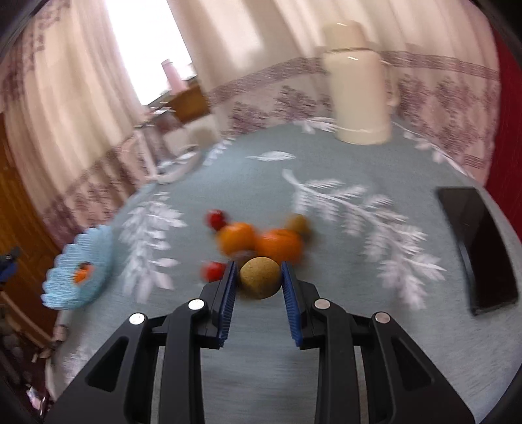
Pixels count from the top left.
to bring the red tomato @ <216, 218> to the small yellow fruit @ <260, 276>, closer to camera or farther from camera?
closer
if the fingers only open to 0.6 in, is the red tomato @ <216, 218> too wide for them? True or false?
true
Which direction, right or left, gets the red tomato @ <216, 218> over to the light blue lattice basket @ <93, 246>?
left
The light blue lattice basket @ <93, 246> is fixed in place; which horizontal direction should the small yellow fruit @ <260, 276> be shifted to reach it?
left
